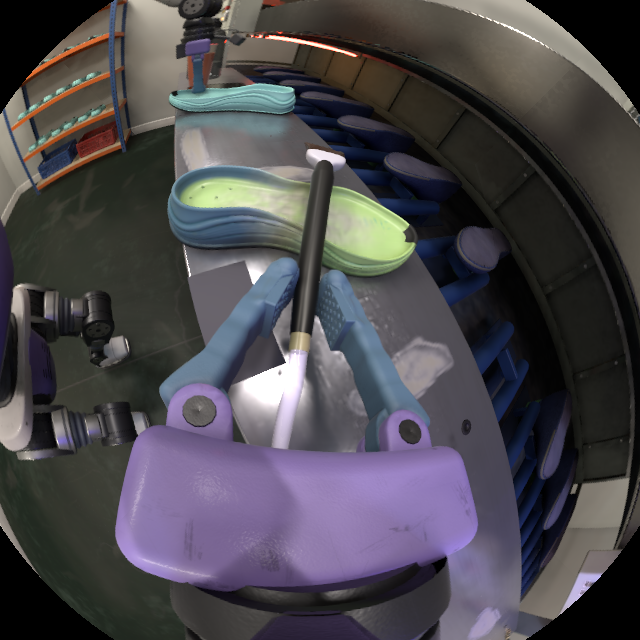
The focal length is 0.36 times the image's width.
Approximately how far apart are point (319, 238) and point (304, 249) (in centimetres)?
1.3

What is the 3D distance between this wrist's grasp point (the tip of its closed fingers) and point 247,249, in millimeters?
83

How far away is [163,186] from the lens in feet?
3.64

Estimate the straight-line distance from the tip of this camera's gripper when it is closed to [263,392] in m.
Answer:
0.08

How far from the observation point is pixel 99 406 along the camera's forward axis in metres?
0.37

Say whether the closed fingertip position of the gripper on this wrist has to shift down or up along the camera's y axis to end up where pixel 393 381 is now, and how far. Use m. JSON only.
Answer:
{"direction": "down", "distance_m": 0.045}

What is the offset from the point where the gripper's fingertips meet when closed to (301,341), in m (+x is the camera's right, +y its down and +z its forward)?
(-0.001, 0.031, -0.024)

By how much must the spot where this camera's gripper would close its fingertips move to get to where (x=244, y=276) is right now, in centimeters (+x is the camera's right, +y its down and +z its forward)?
(-5.2, -1.4, 3.9)

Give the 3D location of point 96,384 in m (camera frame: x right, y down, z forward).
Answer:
(-0.991, 0.286, 0.641)

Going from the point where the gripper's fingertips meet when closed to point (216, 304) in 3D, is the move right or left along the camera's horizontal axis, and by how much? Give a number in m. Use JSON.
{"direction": "left", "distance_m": 0.069}

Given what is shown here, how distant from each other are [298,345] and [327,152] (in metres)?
0.21

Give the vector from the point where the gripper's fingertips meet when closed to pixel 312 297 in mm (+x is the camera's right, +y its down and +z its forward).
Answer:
(4, 9, -14)

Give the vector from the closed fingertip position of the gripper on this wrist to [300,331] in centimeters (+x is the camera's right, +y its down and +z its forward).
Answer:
(-0.1, 2.6, -2.2)

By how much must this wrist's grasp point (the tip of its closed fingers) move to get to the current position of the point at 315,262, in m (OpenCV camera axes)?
(0.006, -0.012, -0.005)

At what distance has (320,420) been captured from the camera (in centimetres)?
15.0

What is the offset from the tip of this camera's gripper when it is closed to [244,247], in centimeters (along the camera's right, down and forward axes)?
(-5.6, -4.1, 4.8)

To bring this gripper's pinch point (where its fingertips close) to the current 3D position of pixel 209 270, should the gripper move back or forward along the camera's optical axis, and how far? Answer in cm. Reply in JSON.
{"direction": "forward", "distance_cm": 3.2}

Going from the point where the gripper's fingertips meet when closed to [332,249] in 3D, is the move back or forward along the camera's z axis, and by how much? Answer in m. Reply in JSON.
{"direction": "forward", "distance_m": 0.048}

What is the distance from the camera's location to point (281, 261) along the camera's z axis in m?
0.12
